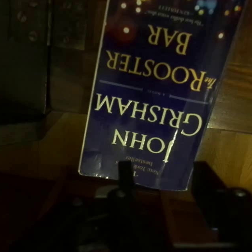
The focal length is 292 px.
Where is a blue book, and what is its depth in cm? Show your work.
Pixel: (157, 94)
Opposite edges: (94, 74), (215, 96)
Span in pixels = sqrt((215 - 94)**2 + (96 - 74)**2) = 123 px
Real span ~ 10.3 cm
Depth = focal length * real span / span in pixels = 292 * 10.3 / 123 = 24.5 cm
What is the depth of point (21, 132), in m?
0.252
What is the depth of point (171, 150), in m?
0.257
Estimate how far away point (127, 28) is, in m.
0.229
